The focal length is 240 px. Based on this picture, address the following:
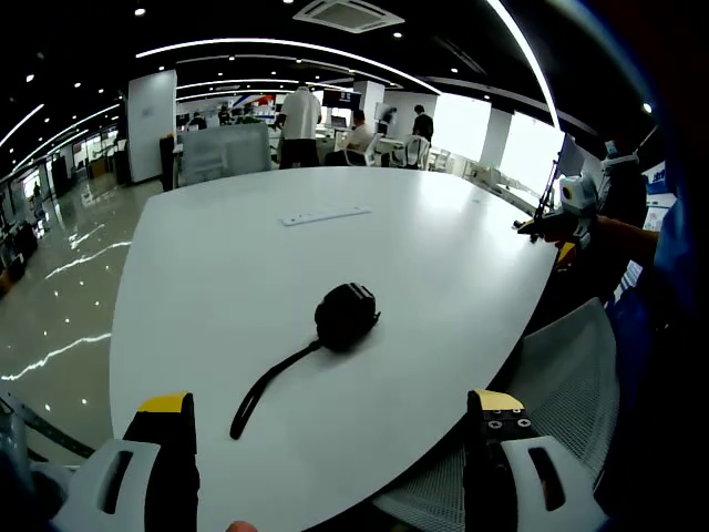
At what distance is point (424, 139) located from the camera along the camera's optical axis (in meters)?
3.30

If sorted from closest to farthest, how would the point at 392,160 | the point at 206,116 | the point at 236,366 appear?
the point at 236,366 < the point at 392,160 < the point at 206,116

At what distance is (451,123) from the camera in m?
4.61

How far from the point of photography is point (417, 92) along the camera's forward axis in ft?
16.11

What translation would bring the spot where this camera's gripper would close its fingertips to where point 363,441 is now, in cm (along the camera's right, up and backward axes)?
(2.3, -13.4, -11.9)

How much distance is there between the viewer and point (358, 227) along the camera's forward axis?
65.0cm

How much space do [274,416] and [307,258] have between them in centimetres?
33.2

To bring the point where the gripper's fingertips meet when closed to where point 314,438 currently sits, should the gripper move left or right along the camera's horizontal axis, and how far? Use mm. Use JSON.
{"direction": "left", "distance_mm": 36}

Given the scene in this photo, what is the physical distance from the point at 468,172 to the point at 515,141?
1.55 metres

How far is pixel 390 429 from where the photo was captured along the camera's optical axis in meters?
0.25

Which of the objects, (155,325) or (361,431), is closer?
(361,431)

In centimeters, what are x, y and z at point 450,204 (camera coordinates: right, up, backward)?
(51.5, 35.8, -99.4)

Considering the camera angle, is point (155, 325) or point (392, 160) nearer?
point (155, 325)

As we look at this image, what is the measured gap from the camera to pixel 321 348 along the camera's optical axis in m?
0.34

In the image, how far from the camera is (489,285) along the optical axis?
51.7cm

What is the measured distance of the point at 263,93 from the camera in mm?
5097

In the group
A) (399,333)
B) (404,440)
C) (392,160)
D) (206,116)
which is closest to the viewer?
(404,440)

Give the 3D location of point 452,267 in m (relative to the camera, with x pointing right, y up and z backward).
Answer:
(0.282, 0.032, -0.554)

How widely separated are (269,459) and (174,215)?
748 millimetres

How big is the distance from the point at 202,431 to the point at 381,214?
736 mm

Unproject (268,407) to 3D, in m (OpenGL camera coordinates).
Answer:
(-0.091, -0.158, -0.254)

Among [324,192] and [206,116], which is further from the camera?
[206,116]

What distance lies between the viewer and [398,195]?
0.94 metres

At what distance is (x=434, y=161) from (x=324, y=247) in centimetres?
559.3

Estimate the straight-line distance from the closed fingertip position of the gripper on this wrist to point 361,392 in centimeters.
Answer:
19.4

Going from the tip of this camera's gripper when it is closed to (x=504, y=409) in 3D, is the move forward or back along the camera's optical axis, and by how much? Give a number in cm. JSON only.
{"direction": "back", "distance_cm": 4.2}

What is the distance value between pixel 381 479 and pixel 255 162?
1277mm
